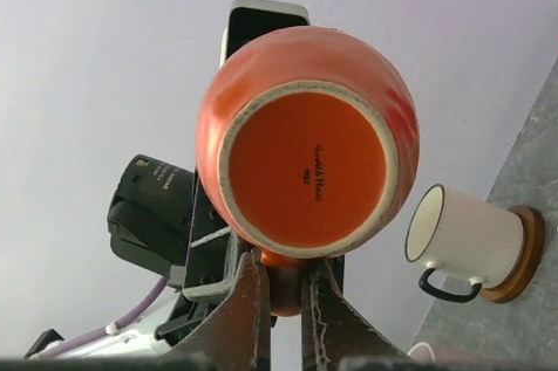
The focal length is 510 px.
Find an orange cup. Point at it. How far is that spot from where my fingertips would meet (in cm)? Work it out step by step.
Where the fingertips would meet: at (289, 262), depth ≈ 15.0 cm
Orange cup: at (306, 122), depth ≈ 10.0 cm
Ahead = object depth − fingertip depth = 10.0 − 15.0 = -5.0 cm
Right of the fingertips ≈ 0.4 cm
Down from the fingertips ≈ -3.3 cm
Total distance = √(ahead² + right² + down²) = √((-5.0)² + 0.4² + (-3.3)²) = 6.0 cm
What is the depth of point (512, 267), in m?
0.507
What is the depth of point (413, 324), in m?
0.813
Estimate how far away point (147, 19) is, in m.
0.687
